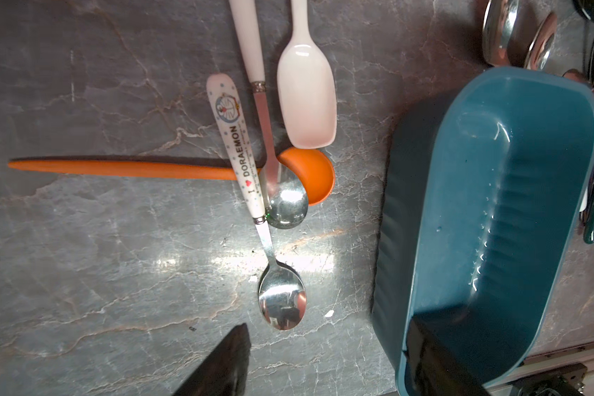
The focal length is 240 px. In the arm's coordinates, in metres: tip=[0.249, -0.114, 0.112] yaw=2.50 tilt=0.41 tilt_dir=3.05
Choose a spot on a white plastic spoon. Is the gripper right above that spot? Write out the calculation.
White plastic spoon: at (307, 96)
Going straight down, the gripper lands at: (286, 237)
Error right in the picture ≈ 0.017 m
Error up in the picture ≈ 0.095 m
Picture right, in the arm's axes = (cos(yaw), sin(yaw)) = (cos(2.50), sin(2.50)) = (-0.801, 0.598)
Picture up, in the arm's axes = (-sin(yaw), cos(yaw)) = (-0.598, -0.801)
Move = error right × picture right + error up × picture up = 0.017 × (-0.801, 0.598) + 0.095 × (-0.598, -0.801) = (-0.070, -0.066) m
Goal = tip + move = (0.249, -0.114) + (-0.070, -0.066) = (0.179, -0.180) m
Distance to move = √((-0.070)² + (-0.066)²) = 0.096 m
Lined up (within 0.02 m)? 0.096 ≥ 0.02, so no
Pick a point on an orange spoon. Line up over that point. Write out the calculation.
Orange spoon: at (307, 162)
Going straight down, the gripper lands at: (286, 237)
Error right in the picture ≈ 0.015 m
Error up in the picture ≈ 0.055 m
Picture right, in the arm's axes = (cos(yaw), sin(yaw)) = (cos(2.50), sin(2.50)) = (-0.801, 0.598)
Picture up, in the arm's axes = (-sin(yaw), cos(yaw)) = (-0.598, -0.801)
Move = error right × picture right + error up × picture up = 0.015 × (-0.801, 0.598) + 0.055 × (-0.598, -0.801) = (-0.045, -0.035) m
Goal = tip + move = (0.249, -0.114) + (-0.045, -0.035) = (0.204, -0.149) m
Distance to move = √((-0.045)² + (-0.035)²) = 0.057 m
Lined up to begin with (within 0.02 m)? 0.057 ≥ 0.02, so no
